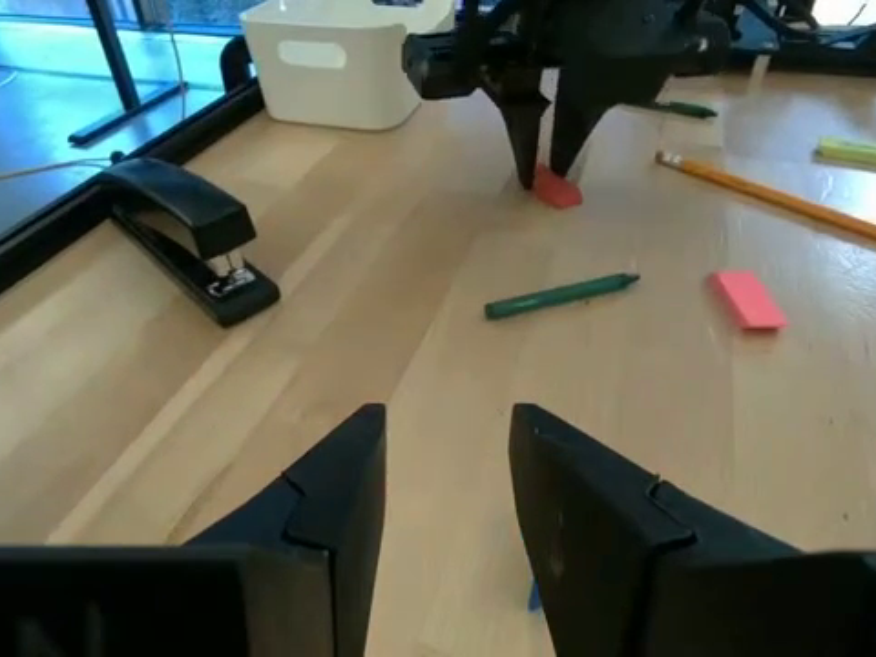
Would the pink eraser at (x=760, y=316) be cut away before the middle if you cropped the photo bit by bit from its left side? no
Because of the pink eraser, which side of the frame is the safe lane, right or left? left
